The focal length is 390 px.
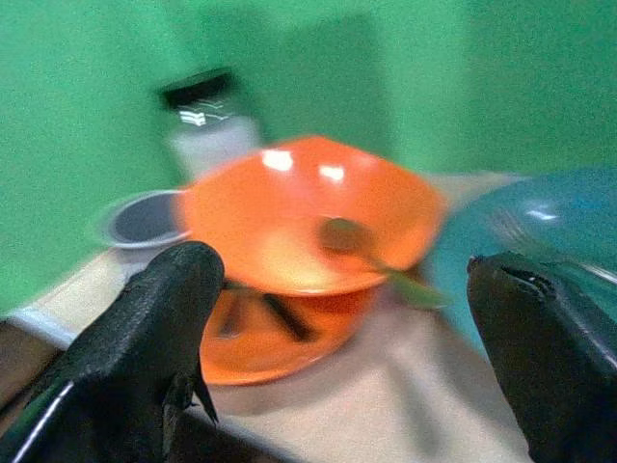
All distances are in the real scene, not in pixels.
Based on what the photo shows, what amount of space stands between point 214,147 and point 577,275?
35.5 cm

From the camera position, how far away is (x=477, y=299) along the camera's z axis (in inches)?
3.69

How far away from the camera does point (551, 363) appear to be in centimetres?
6.9

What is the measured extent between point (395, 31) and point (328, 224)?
0.20 m

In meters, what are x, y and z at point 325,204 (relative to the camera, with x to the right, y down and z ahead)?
(0.012, -0.023, 0.349)

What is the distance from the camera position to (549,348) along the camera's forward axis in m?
0.07

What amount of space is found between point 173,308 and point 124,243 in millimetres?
242

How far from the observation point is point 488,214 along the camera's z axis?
298 mm

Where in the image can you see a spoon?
(371, 254)

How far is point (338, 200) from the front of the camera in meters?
0.35

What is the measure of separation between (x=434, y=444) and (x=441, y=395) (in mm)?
27

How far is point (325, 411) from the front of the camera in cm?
22.9

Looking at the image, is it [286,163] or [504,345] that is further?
[286,163]

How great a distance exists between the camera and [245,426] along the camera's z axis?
0.23 meters

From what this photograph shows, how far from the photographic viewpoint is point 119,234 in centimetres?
29.5

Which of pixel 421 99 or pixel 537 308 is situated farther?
pixel 421 99

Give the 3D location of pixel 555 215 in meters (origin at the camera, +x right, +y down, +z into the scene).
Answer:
(0.188, -0.012, 0.300)

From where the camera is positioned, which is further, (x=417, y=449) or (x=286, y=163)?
(x=286, y=163)
